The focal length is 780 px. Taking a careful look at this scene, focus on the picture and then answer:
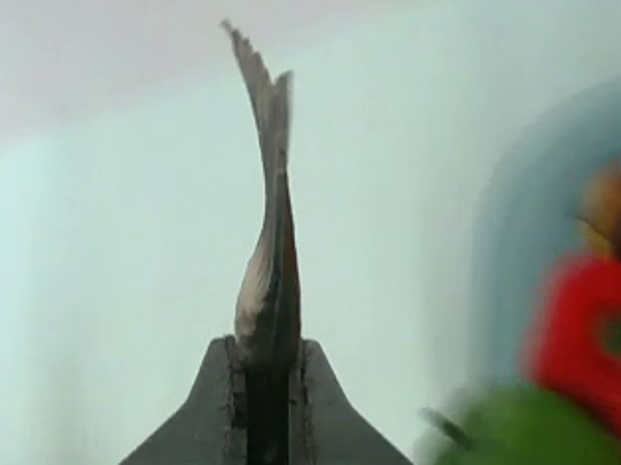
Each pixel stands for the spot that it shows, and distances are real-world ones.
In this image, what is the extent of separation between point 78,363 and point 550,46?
452 mm

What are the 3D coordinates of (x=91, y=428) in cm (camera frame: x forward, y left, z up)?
(63.4, 18.3, -16.4)

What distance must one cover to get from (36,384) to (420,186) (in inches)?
15.74

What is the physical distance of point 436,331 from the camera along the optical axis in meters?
0.48

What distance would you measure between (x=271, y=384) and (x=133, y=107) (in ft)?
1.90

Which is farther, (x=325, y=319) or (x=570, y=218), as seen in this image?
(x=325, y=319)

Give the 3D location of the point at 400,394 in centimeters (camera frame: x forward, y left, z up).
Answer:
(48.8, -5.6, -10.3)

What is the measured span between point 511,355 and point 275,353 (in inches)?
11.28

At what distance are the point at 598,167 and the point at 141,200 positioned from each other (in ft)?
1.30

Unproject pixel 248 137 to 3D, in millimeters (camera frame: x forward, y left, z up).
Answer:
(605, 49, 73)

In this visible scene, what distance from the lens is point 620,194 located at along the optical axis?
0.38 meters

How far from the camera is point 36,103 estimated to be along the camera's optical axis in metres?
0.64

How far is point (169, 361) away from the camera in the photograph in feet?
1.97

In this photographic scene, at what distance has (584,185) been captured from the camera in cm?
38.8

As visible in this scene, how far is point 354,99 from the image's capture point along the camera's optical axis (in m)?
0.56

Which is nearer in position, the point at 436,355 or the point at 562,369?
the point at 562,369

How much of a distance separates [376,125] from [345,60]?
0.06m

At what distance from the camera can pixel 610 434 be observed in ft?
1.04

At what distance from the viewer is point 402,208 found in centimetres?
51.7

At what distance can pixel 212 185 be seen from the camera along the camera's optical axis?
0.62 m

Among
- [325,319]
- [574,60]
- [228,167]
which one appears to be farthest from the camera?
[228,167]

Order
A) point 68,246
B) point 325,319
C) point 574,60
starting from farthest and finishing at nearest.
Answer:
point 68,246 > point 325,319 > point 574,60
